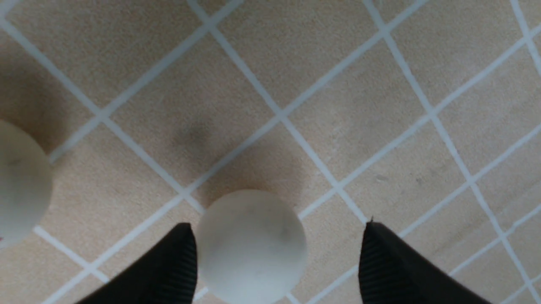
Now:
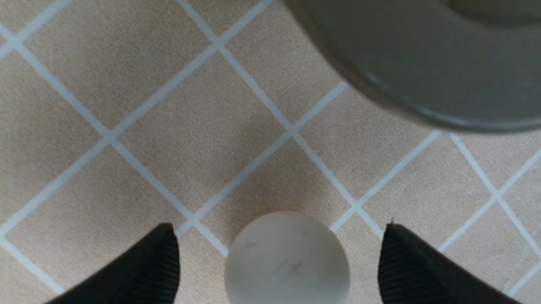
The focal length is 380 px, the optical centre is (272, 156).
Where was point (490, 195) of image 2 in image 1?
[274, 114]
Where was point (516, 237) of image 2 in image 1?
[305, 162]
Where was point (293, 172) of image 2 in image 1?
[11, 69]
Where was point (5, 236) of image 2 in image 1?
out of view
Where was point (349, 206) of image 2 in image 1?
[93, 114]
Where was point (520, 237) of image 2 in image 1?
[310, 162]
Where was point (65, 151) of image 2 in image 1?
out of view
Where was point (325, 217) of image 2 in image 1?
[62, 125]
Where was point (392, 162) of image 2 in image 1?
[145, 66]
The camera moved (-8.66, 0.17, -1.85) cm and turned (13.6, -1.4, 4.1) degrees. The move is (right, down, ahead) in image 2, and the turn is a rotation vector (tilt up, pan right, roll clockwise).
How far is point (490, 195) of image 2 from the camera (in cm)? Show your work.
Same point in image 1: (274, 114)
Lens distortion: small
With the camera's turn undone = (274, 114) rotated by (-13.6, 1.4, -4.1) degrees = (284, 204)
Parallax in x = 284 - 490 = -206 px
Pixels from centre = 284 - 272 = 12 px
Depth = (focal length * move right - pixels from centre * move ahead) / parallax = (380 * (-8.66) - 12 * (-1.85)) / (-206) = (-3290.8 - (-22.2)) / (-206) = -3268.6 / (-206) = 15.9 cm
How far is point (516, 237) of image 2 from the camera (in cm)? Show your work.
Same point in image 1: (305, 162)
Lens distortion: small
With the camera's turn undone = (305, 162) rotated by (-13.6, 1.4, -4.1) degrees = (319, 252)
Parallax in x = 319 - 516 = -197 px
Pixels from centre = 319 - 272 = 47 px
Depth = (focal length * move right - pixels from centre * move ahead) / parallax = (380 * (-8.66) - 47 * (-1.85)) / (-197) = (-3290.8 - (-86.95)) / (-197) = -3203.85 / (-197) = 16.3 cm
